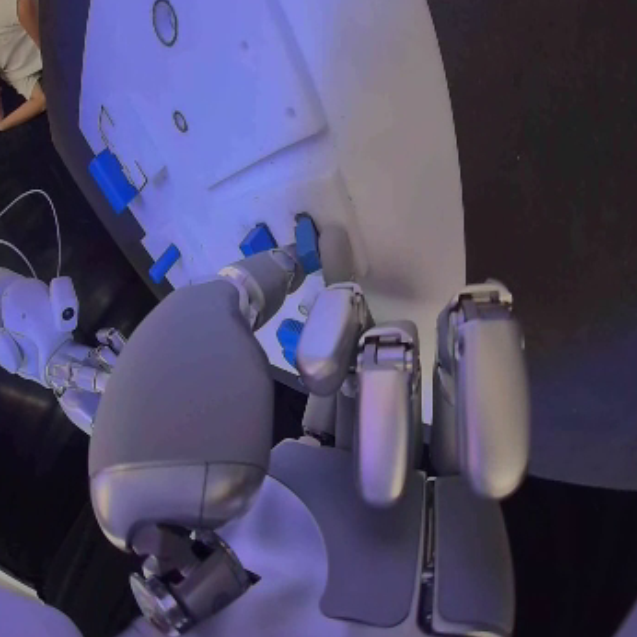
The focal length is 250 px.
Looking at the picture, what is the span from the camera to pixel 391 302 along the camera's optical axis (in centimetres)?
14.7

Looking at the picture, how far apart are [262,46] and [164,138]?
0.113m

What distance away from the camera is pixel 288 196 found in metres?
0.122

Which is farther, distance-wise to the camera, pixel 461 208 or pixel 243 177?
pixel 243 177

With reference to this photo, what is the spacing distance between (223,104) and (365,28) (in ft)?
0.250

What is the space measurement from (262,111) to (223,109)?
0.026 meters

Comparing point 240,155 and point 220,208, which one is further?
point 220,208

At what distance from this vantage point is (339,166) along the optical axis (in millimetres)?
105

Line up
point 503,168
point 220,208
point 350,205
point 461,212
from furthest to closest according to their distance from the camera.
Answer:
point 220,208 → point 350,205 → point 461,212 → point 503,168

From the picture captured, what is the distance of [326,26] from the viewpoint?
6.5cm

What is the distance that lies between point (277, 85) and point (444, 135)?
2.71 inches

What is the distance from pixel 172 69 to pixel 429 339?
0.204m

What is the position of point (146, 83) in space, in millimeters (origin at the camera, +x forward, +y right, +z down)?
(110, -112, -125)

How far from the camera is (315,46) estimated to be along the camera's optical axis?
0.072 metres

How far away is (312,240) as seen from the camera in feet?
0.400

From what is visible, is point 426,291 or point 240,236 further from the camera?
point 240,236

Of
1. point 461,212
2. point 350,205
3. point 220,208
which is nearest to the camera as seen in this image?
point 461,212

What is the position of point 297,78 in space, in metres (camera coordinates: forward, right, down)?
(0.080, -0.007, -0.076)

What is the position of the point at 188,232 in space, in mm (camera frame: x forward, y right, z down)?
(215, -126, -66)

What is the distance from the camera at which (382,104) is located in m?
0.079

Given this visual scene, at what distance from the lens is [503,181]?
0.074 m

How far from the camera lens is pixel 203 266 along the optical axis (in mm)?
238

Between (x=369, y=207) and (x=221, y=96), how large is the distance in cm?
8.6
